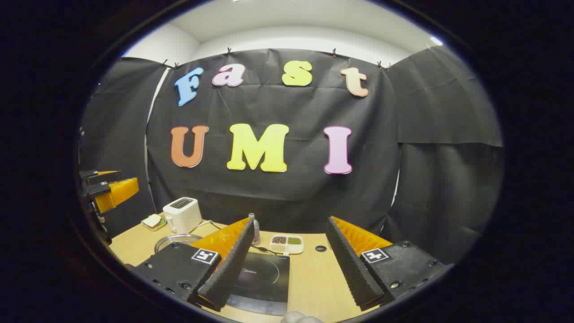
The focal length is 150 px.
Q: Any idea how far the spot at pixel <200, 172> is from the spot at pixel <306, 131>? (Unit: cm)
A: 71.3 centimetres
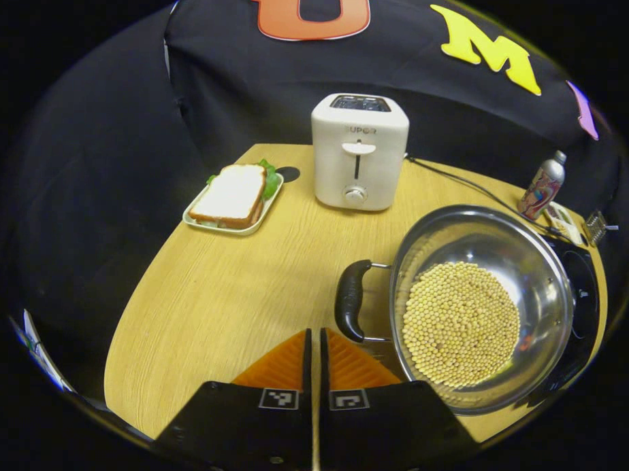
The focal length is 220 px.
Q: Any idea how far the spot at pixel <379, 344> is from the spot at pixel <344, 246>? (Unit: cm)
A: 13.7 centimetres
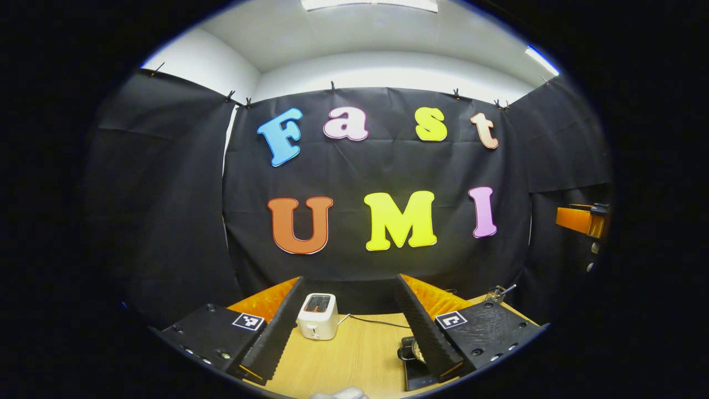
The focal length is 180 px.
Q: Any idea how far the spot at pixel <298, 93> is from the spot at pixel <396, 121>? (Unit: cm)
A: 60.2 centimetres
